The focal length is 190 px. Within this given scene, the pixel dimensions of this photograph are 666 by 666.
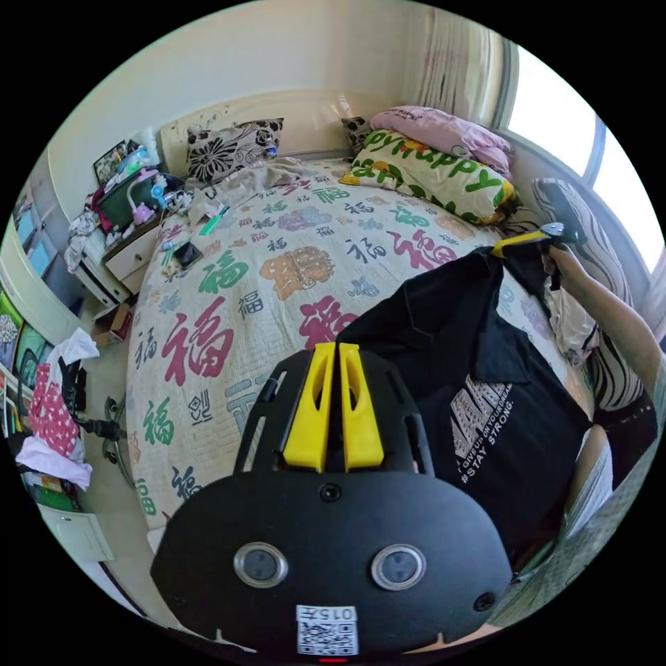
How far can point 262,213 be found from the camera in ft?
2.170

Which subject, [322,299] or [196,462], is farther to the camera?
[322,299]

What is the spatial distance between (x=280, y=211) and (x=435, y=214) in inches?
25.85

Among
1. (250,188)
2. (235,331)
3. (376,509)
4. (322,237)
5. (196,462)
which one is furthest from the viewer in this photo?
(250,188)

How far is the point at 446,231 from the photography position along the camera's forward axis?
2.006ft

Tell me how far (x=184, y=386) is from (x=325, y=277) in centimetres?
41.6

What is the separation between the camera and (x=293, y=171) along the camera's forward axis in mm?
798

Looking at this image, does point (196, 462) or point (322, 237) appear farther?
point (322, 237)

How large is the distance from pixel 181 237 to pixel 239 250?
414 mm

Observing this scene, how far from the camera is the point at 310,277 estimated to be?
472 mm

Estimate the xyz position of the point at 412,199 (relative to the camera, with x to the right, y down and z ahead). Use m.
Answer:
(0.366, -0.667, 0.740)

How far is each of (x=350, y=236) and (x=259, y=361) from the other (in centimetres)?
45.4

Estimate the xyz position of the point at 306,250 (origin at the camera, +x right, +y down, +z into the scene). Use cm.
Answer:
(-8.4, -26.1, 52.7)

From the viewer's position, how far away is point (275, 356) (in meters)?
0.371

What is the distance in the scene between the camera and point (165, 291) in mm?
475

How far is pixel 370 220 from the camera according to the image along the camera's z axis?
610mm

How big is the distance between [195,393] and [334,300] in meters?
0.366

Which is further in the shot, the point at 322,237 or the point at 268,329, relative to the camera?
the point at 322,237

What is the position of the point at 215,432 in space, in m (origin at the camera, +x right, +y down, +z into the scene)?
(-0.221, 0.170, 0.296)

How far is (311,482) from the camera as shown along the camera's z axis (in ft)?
0.161

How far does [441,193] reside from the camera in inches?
26.98

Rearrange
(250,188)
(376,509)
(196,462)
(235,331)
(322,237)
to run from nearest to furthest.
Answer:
(376,509) → (196,462) → (235,331) → (322,237) → (250,188)

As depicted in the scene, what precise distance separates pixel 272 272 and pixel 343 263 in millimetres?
192
